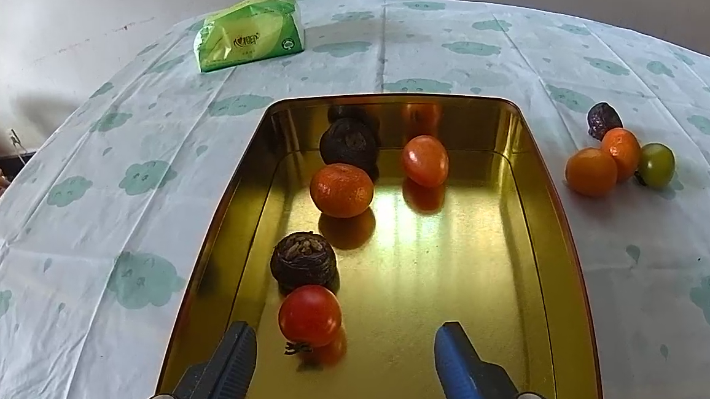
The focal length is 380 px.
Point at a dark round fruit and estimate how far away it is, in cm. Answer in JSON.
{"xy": [600, 118], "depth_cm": 25.3}
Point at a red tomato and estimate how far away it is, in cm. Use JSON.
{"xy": [424, 157], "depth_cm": 23.4}
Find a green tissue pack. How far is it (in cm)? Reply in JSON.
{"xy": [253, 29], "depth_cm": 40.0}
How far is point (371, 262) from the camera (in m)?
0.219
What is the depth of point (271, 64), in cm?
41.0
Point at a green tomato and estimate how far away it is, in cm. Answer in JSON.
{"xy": [655, 171], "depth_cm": 21.5}
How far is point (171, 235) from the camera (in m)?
0.252
